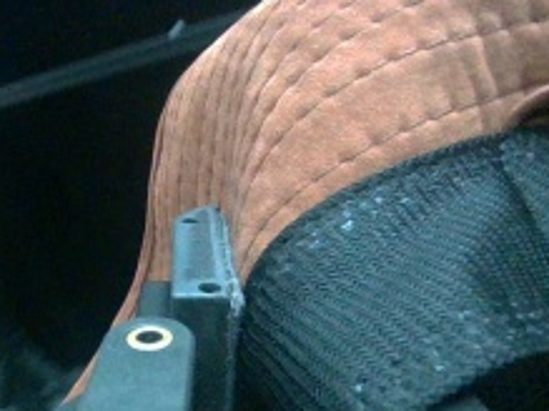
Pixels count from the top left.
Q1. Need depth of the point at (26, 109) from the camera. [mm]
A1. 1281 millimeters

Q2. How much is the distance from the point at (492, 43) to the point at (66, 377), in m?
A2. 1.584 meters

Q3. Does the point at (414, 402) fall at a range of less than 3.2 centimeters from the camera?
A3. no

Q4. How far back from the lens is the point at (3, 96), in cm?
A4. 121.2 centimeters

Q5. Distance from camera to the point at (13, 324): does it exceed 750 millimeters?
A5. yes

